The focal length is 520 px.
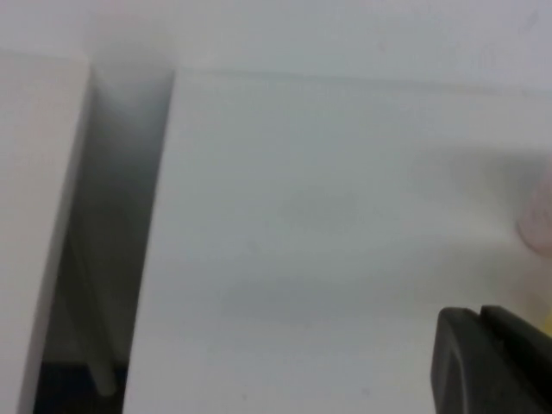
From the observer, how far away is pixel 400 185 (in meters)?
0.49

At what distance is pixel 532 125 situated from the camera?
589 millimetres

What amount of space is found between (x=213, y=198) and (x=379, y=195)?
0.504 feet

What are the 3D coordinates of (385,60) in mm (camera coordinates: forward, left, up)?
(570, -123, 167)

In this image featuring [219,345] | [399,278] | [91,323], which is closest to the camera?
[219,345]

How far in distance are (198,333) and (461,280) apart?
21.5 cm

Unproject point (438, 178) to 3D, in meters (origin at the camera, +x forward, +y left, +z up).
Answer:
(0.508, -0.161, 0.034)

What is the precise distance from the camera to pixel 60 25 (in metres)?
0.52

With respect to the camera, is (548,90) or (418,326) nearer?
(418,326)

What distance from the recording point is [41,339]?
0.37m

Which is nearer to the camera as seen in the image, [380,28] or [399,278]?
[399,278]

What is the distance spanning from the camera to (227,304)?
386 mm

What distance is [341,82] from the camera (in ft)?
1.93

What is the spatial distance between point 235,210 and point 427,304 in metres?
0.17

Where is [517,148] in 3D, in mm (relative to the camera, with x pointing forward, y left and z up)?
(558, -260, 69)

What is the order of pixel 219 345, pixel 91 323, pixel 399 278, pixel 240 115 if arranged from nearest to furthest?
pixel 219 345 < pixel 399 278 < pixel 240 115 < pixel 91 323

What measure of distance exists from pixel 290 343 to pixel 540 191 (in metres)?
0.25

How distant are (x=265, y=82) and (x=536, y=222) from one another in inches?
12.10

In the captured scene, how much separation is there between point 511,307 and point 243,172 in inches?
9.86

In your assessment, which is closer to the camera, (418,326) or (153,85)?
(418,326)

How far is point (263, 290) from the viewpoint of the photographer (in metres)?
0.40

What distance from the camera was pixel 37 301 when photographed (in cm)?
37.1

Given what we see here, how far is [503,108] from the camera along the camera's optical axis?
60.3cm
